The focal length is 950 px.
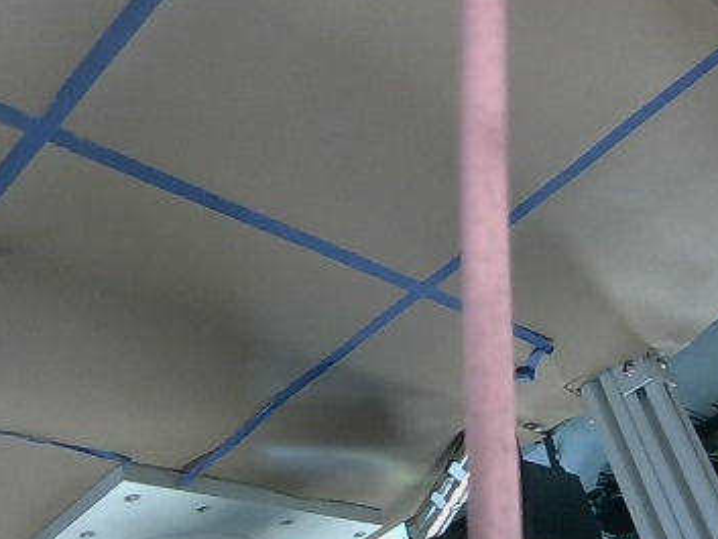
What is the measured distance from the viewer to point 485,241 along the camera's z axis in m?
0.155

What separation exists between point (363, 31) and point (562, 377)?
0.377 meters

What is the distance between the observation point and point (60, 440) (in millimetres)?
631

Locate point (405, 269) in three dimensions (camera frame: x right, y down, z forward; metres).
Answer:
(0.028, 0.000, 0.562)

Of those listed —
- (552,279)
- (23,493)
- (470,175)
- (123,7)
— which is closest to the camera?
(470,175)

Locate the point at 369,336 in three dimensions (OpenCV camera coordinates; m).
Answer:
(0.007, 0.043, 0.611)

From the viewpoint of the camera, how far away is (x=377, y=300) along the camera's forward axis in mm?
580

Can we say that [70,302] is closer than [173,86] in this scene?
No

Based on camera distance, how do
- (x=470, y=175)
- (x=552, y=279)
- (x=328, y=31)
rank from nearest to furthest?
(x=470, y=175) → (x=328, y=31) → (x=552, y=279)

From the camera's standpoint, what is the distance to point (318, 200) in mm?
499

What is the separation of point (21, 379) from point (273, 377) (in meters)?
0.152

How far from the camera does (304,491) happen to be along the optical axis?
76.4 cm

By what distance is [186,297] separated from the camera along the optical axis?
1.773ft

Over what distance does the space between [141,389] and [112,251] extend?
135mm

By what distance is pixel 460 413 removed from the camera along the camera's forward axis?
2.351ft

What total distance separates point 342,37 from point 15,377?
0.294 meters

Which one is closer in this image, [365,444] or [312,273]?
[312,273]

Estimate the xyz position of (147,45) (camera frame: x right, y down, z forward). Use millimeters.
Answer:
(-89, -94, 403)

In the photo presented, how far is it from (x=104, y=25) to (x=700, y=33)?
283 millimetres

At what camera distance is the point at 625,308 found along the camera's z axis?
64.8cm

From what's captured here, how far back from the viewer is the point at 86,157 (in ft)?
1.458

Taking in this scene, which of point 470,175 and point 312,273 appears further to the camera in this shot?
point 312,273

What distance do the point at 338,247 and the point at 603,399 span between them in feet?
0.964
